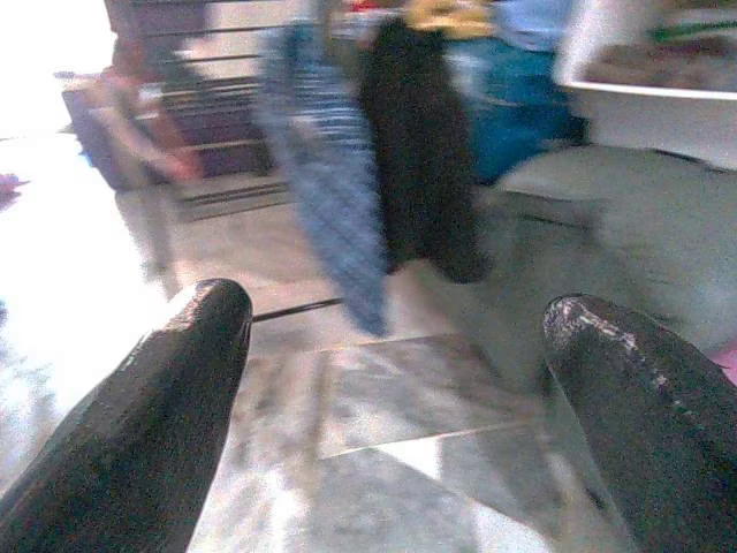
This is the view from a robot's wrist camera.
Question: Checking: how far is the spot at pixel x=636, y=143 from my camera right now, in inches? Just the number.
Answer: 32.9

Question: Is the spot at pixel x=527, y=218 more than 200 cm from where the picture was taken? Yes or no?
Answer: No

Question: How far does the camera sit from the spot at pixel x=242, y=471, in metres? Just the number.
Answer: 0.899

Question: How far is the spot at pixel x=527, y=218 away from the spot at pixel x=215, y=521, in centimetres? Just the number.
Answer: 76.9

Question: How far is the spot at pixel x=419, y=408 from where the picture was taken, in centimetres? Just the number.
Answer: 102.2

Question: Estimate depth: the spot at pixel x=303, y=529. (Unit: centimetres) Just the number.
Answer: 81.4

